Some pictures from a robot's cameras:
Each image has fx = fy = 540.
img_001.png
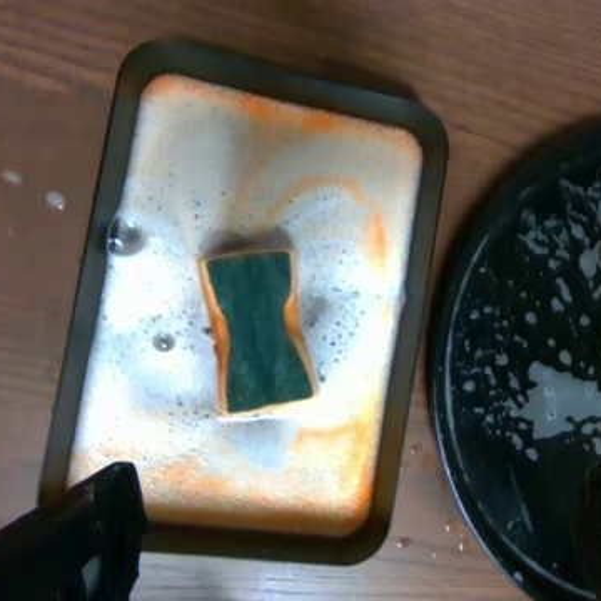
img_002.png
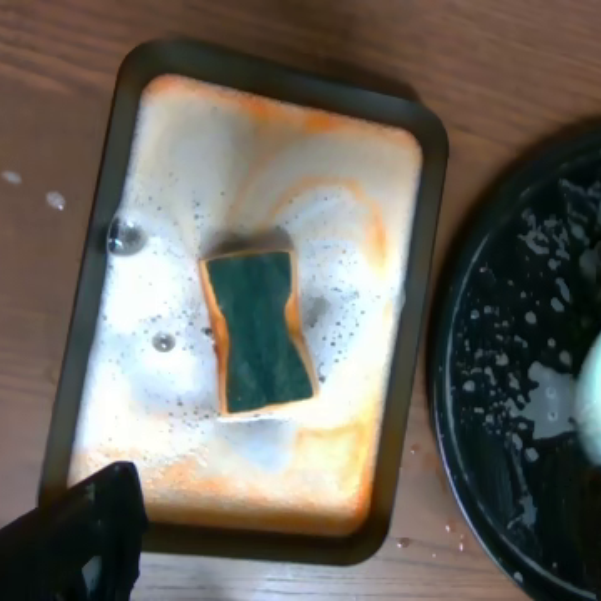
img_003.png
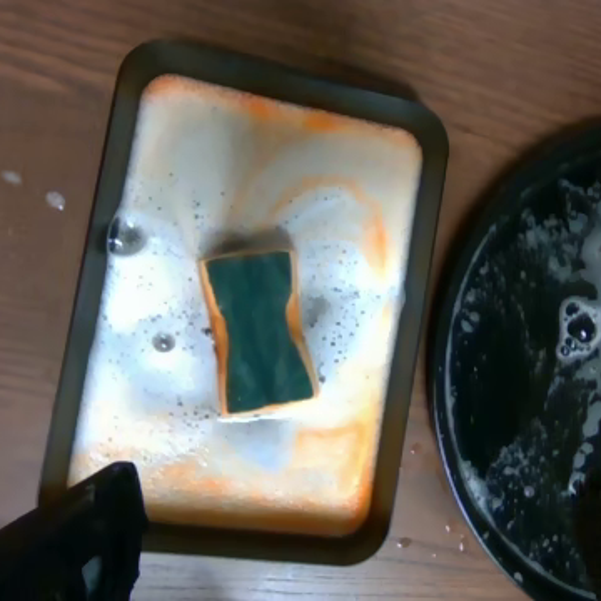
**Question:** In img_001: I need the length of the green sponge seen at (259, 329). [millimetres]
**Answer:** 95

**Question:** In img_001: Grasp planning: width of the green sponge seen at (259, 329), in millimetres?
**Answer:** 49

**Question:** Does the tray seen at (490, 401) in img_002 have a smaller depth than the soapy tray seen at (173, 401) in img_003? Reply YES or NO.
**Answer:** NO

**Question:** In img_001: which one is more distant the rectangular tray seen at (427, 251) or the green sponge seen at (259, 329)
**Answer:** rectangular tray

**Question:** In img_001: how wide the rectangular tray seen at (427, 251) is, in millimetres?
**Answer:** 203

